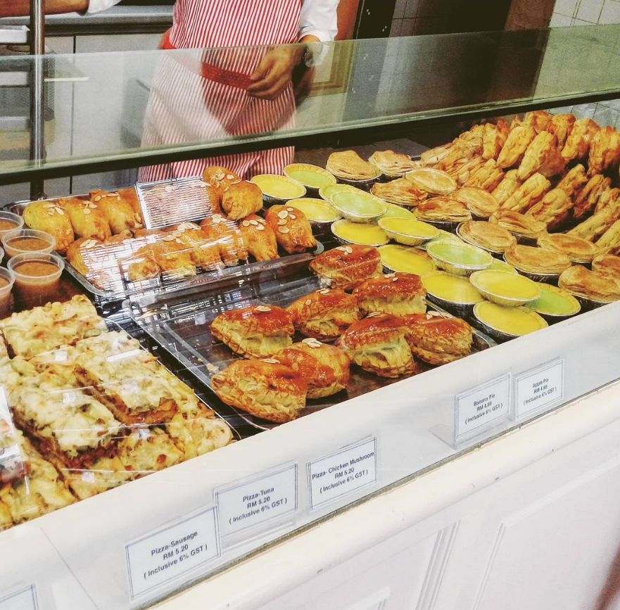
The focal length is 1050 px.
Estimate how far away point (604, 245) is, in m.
1.58
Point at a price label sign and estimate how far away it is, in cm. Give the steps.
Position in the image: (172, 551)
Endpoints: (129, 577), (217, 524)
Size in the image = √((217 − 129)² + (577 − 524)²) = 103 px
Actual size ≈ 8.9 cm
Distance from the camera = focal length × actual size / size in the image = 1050 × 8.9 / 103 = 90.7 cm
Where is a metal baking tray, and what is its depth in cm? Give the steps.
Position in the image: (205, 350)
Endpoints: (124, 305), (492, 345)
Size in the image = √((492 − 124)² + (345 − 305)²) = 370 px
Actual size ≈ 42.1 cm
Distance from the camera = focal length × actual size / size in the image = 1050 × 42.1 / 370 = 119.5 cm
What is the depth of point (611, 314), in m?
1.33
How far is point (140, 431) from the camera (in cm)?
100.3
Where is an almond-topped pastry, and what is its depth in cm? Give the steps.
Position in the image: (262, 389)
Endpoints: (212, 377), (305, 399)
Size in the image = √((305 − 212)² + (399 − 377)²) = 96 px
Actual size ≈ 9.9 cm
Distance from the camera = focal length × actual size / size in the image = 1050 × 9.9 / 96 = 108.3 cm
